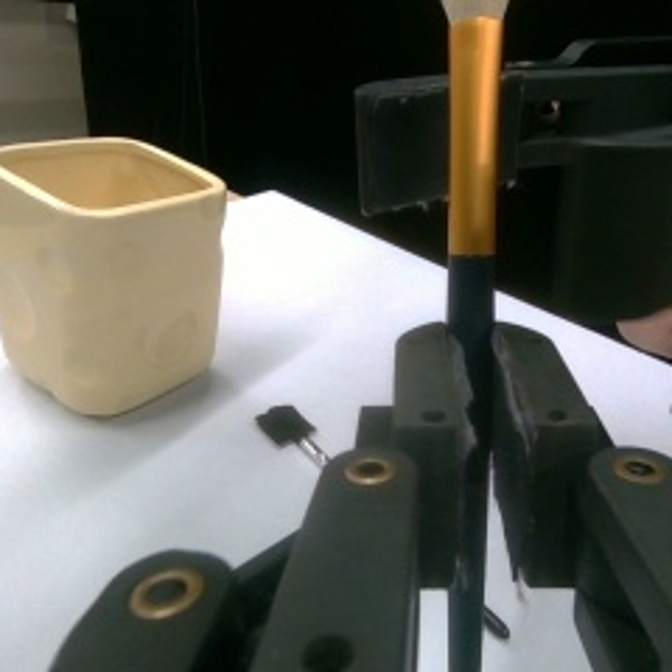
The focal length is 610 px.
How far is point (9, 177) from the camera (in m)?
0.24
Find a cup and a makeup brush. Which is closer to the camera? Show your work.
Cup: pixel (105, 267), depth ≈ 24.7 cm
Makeup brush: pixel (474, 152), depth ≈ 8.6 cm
Comparison: 8.6 < 24.7
Answer: makeup brush
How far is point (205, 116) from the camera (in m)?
1.34
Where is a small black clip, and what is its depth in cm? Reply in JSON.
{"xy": [287, 424], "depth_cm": 32.0}
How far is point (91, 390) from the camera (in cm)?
27.9
